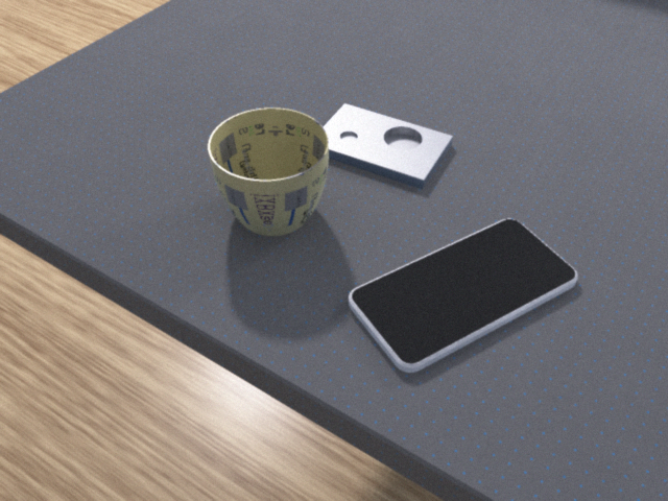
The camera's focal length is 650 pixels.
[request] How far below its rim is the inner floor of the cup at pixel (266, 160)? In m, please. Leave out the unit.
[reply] 0.063
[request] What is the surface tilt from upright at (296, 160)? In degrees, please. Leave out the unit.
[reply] 16
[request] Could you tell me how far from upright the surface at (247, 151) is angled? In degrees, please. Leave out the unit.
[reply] 11
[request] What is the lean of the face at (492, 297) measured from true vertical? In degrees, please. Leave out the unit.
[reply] 90
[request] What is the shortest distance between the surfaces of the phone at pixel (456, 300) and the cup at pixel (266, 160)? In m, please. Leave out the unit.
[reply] 0.067
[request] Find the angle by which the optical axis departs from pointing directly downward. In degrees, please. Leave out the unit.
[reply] 44
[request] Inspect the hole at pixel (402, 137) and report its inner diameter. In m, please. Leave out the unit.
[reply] 0.033
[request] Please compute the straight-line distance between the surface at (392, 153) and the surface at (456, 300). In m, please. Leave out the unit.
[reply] 0.156
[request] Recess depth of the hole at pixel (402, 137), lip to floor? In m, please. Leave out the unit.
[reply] 0.008
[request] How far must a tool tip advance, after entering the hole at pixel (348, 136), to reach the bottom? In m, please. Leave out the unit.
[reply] 0.003
